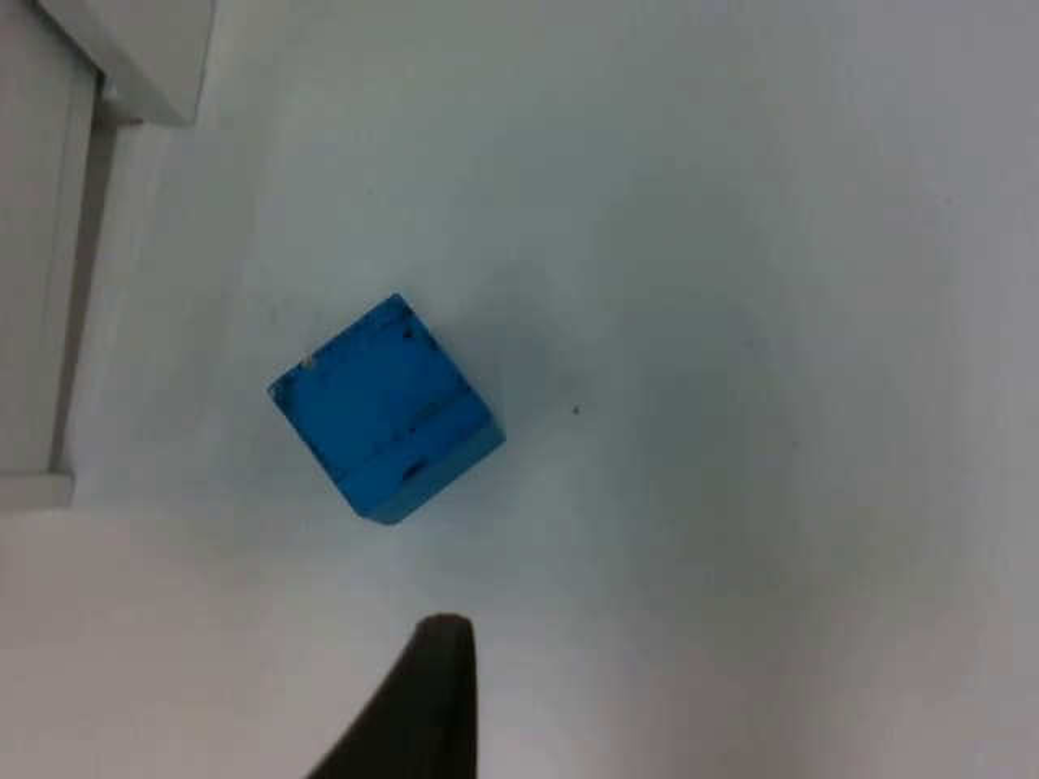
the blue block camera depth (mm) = 290
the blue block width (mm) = 48
